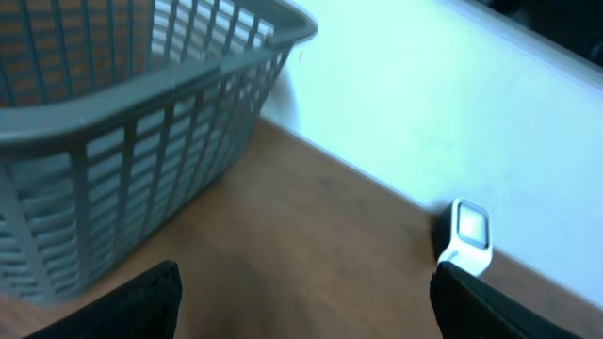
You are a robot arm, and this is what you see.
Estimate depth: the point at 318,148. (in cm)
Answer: 69.8
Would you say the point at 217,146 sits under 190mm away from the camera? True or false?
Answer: False.
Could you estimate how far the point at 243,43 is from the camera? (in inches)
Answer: 17.8
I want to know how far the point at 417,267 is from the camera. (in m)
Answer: 0.565
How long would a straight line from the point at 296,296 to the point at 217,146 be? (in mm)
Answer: 234
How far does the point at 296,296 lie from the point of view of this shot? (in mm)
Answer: 431
